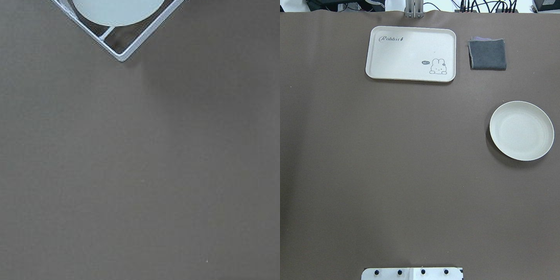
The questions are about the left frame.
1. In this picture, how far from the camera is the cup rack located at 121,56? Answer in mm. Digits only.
443
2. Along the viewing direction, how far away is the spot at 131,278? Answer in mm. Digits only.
413
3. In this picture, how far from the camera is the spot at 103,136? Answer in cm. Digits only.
44.0
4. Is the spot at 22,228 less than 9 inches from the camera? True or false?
false
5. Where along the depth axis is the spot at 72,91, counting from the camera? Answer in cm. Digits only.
45.2
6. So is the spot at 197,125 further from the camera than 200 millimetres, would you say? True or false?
true
